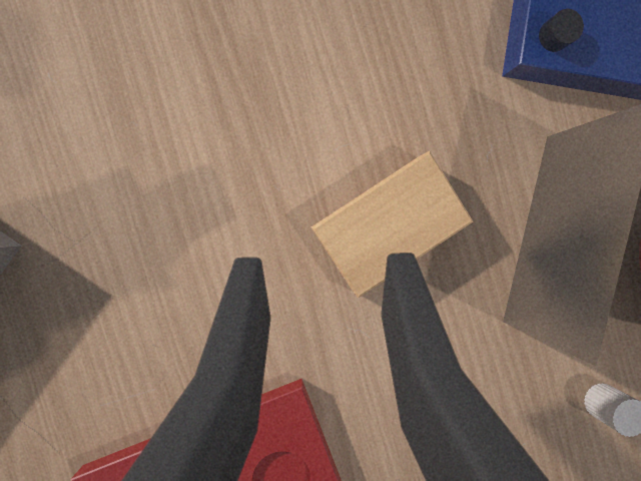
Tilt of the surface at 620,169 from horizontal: 90°
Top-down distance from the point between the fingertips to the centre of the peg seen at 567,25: 14 centimetres
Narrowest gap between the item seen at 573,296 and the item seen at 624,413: 4 centimetres
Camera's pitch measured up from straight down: 4°
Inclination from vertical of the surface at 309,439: 90°
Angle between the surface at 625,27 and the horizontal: 0°
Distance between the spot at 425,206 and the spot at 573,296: 6 centimetres
